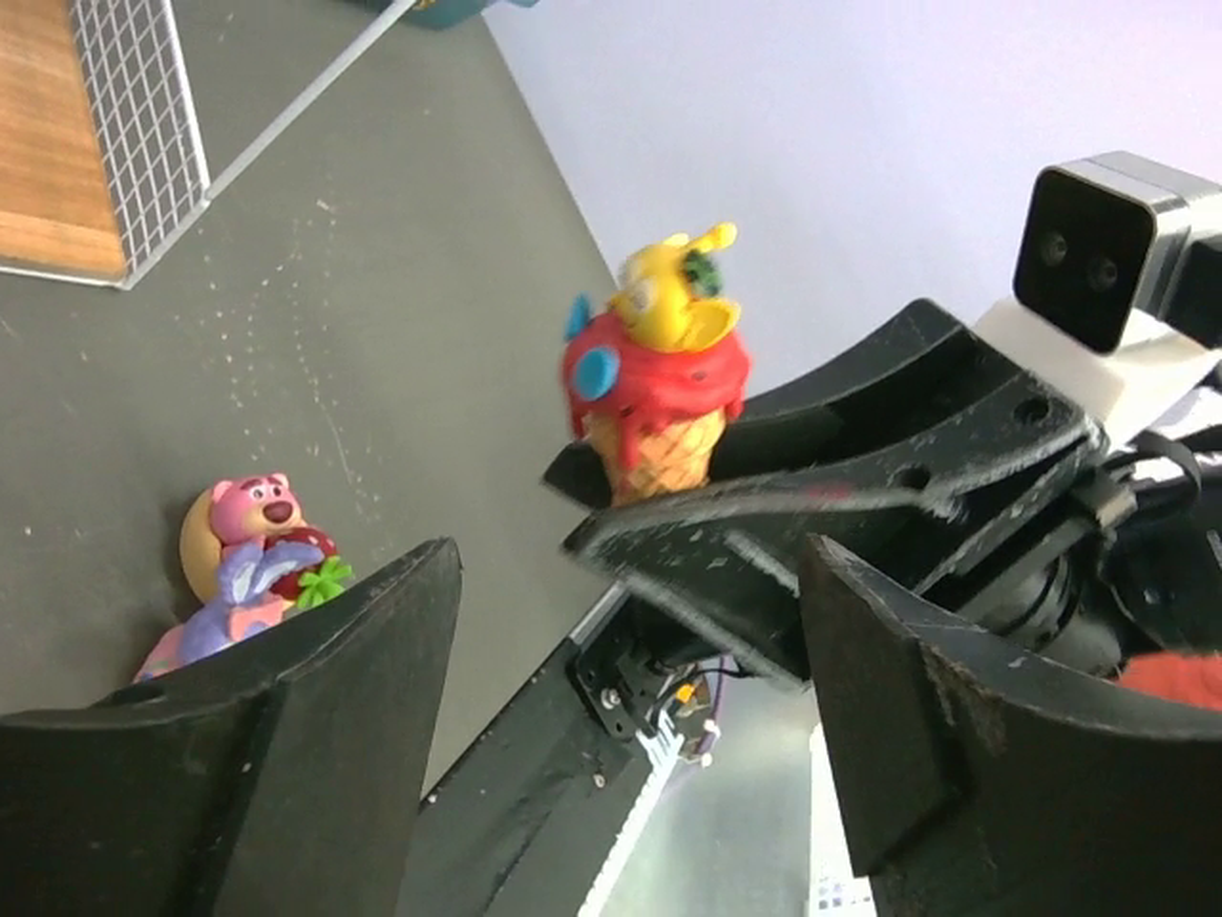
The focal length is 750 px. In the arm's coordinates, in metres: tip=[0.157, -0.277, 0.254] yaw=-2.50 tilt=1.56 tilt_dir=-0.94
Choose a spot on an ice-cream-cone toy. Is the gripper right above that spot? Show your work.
Ice-cream-cone toy: at (655, 367)
Where the gripper would land: (103, 766)
Gap right in the image ≈ -0.014 m (as if seen from straight overhead; perspective puts the point's pixel right of the landing spot)
Gap up in the image ≈ 0.029 m
Image right, in the arm's axes = (cos(yaw), sin(yaw)) = (cos(-2.50), sin(-2.50)) = (-0.801, -0.598)
Image up, in the arm's axes = (-sin(yaw), cos(yaw)) = (0.598, -0.801)
Move = gap right × image right + gap up × image up = -0.014 × (-0.801, -0.598) + 0.029 × (0.598, -0.801) = (0.029, -0.015) m
Target = tip + move = (0.157, -0.277) + (0.029, -0.015) = (0.186, -0.292) m
Distance to move = √(0.029² + (-0.015)²) = 0.033 m
Lined up (within 0.02 m)? 0.033 ≥ 0.02, so no
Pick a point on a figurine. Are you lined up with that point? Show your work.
Figurine: at (239, 511)
Where the gripper would land: (103, 766)
Gap right in the image ≈ -0.002 m
Gap up in the image ≈ 0.096 m
Image right, in the arm's axes = (cos(yaw), sin(yaw)) = (cos(-2.50), sin(-2.50)) = (-0.801, -0.598)
Image up, in the arm's axes = (-sin(yaw), cos(yaw)) = (0.598, -0.801)
Move = gap right × image right + gap up × image up = -0.002 × (-0.801, -0.598) + 0.096 × (0.598, -0.801) = (0.059, -0.076) m
Target = tip + move = (0.157, -0.277) + (0.059, -0.076) = (0.216, -0.353) m
Distance to move = √(0.059² + (-0.076)²) = 0.096 m
Lined up (within 0.02 m)? 0.096 ≥ 0.02, so no
